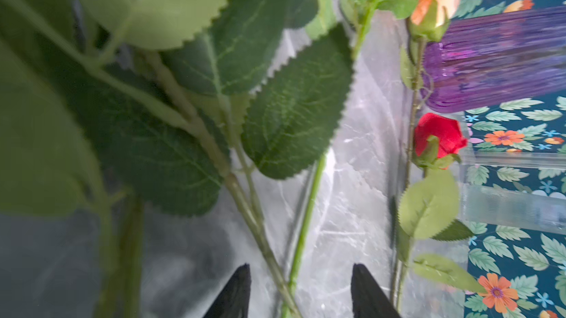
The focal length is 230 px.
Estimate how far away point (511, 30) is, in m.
0.233
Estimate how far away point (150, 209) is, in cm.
7.9
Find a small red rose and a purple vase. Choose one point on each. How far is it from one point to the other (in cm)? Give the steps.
Small red rose: pixel (437, 126), depth ~ 25.5 cm
Purple vase: pixel (501, 58), depth ~ 23.8 cm
Gap in the image plane ~ 8.6 cm
Depth gap = 25.5 - 23.8 = 1.7 cm
Distance = sqrt(gap in the image plane**2 + depth gap**2) = sqrt(8.6**2 + 1.7**2) = 8.8 cm
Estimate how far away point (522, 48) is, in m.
0.227
